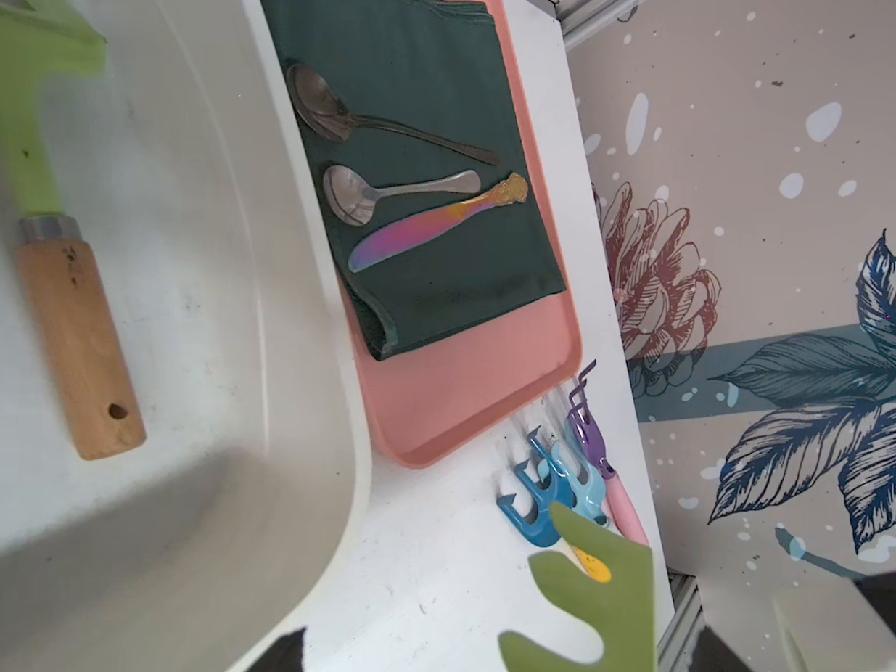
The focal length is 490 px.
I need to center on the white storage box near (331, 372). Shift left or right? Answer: left
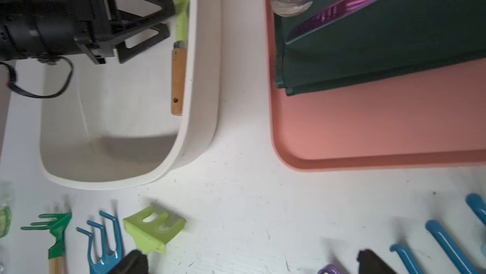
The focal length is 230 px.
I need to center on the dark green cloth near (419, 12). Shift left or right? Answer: right
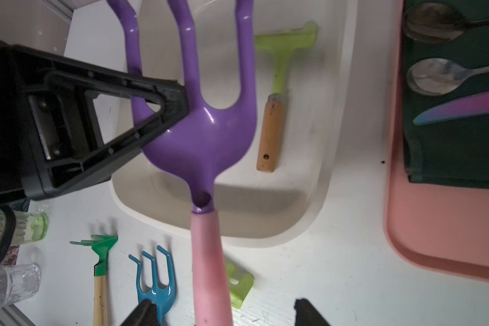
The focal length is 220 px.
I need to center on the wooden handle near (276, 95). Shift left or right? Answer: right
